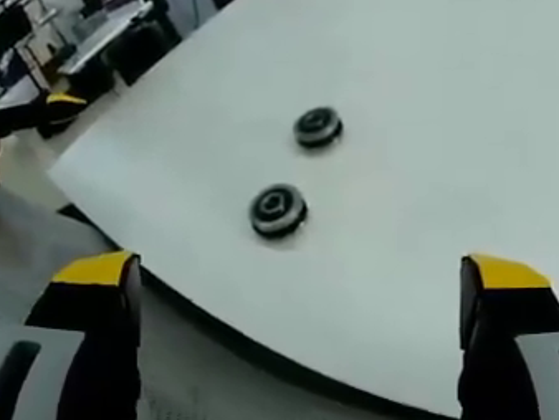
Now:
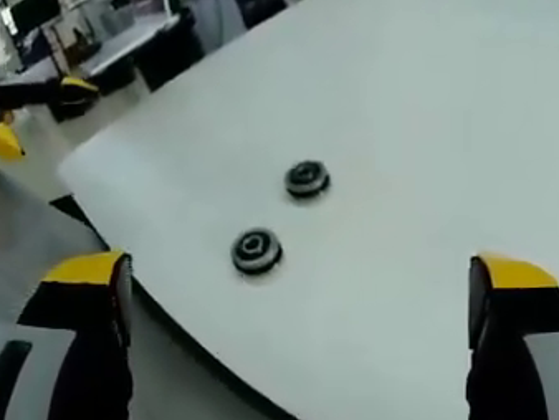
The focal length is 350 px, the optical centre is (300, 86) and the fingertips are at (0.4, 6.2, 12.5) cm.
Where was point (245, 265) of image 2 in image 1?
[266, 227]
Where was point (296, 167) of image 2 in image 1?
[305, 116]
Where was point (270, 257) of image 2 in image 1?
[293, 215]
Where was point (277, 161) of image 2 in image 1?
[280, 120]
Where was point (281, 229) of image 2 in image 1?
[301, 183]
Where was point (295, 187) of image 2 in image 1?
[306, 137]
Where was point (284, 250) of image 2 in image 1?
[308, 206]
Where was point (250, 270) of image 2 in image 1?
[272, 232]
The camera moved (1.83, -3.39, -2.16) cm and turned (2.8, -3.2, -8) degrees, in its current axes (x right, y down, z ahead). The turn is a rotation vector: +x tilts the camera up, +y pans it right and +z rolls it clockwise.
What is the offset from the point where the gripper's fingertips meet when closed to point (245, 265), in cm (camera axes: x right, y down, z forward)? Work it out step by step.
In image 1: (266, 227)
Lens distortion: too large to triangulate
Depth by eye ≈ 25.3 cm
Right of the camera ≈ -4.4 cm
Down from the camera ≈ 14.4 cm
Offset = (right, down, depth) - fingertips = (-4.4, 14.4, 25.3) - (0.4, 6.2, 12.5) = (-4.8, 8.2, 12.8) cm
Is that point where the fingertips would close? no
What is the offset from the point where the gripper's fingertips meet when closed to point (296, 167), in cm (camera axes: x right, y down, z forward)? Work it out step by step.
In image 1: (305, 116)
Lens distortion: small
With the camera's turn undone = (305, 116) rotated by (-2.8, 3.2, 8) degrees = (319, 135)
Parallax in y = 135 - 167 = -32 px
Pixels from centre = 135 - 86 = 49 px
Depth = (focal length · move down - pixels from centre · move ahead) / parallax = (350 · (-3.39) - 49 · (-2.16)) / (-32) = (-1186.5 - (-105.84)) / (-32) = -1080.66 / (-32) = 33.8 cm
Right of the camera ≈ -0.4 cm
Down from the camera ≈ 8.0 cm
Offset = (right, down, depth) - fingertips = (-0.4, 8.0, 33.8) - (0.4, 6.2, 12.5) = (-0.8, 1.8, 21.3) cm
Is that point where the fingertips would close? no
